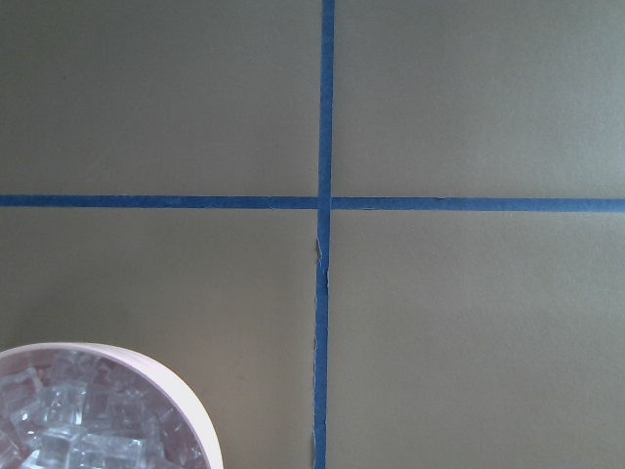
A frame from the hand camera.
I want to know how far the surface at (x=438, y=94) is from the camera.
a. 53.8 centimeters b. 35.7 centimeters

b.

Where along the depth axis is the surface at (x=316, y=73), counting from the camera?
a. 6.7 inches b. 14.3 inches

b.

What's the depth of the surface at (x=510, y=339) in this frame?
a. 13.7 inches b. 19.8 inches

a.

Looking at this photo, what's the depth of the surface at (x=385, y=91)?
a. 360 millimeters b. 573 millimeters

a.

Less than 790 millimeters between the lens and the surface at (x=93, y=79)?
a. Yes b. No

a.

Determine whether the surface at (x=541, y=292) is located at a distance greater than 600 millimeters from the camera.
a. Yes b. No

b.

